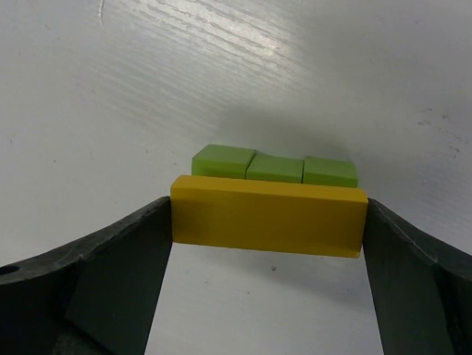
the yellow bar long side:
75 millimetres.
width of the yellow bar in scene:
27 millimetres.
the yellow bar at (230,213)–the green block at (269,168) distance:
30 millimetres.
